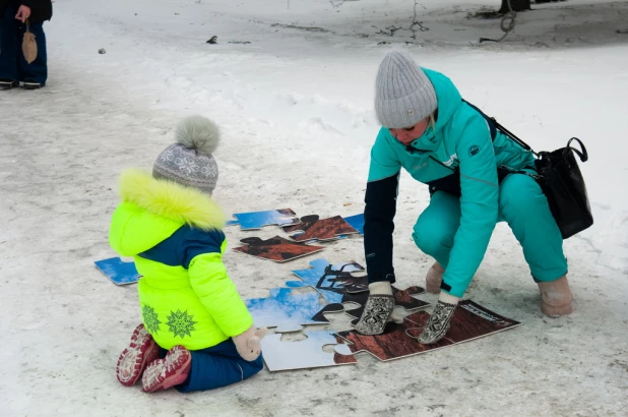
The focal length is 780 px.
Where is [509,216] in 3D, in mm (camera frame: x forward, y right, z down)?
(3311, 835, 33)

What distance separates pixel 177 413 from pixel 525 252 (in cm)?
164

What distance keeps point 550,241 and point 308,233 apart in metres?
1.50

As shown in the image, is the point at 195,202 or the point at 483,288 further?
the point at 483,288

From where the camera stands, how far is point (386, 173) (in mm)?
3365

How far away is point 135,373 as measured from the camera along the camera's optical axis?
2842 mm

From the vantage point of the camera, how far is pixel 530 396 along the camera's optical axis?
2.80 meters

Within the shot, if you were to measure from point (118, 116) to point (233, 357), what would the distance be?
476cm

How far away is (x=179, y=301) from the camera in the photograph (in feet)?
9.20

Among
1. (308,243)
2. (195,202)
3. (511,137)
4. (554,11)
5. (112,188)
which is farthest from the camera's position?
(554,11)

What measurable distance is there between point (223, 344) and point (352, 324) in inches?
28.6

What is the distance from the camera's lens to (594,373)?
2.94m

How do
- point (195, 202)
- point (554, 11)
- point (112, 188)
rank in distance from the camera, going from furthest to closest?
point (554, 11)
point (112, 188)
point (195, 202)

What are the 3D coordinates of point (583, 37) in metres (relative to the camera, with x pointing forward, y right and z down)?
(10.57, 3.68, -2.33)

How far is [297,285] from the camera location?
3764 mm

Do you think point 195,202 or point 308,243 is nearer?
point 195,202

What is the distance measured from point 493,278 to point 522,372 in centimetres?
93

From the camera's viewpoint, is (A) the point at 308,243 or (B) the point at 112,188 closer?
(A) the point at 308,243

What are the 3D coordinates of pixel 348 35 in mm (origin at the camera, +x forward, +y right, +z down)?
(11859, 520, -2649)

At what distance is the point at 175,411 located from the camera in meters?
2.72

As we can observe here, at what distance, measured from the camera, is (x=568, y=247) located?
4102mm

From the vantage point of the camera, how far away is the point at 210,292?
2.68m

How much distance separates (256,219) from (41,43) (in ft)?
15.7
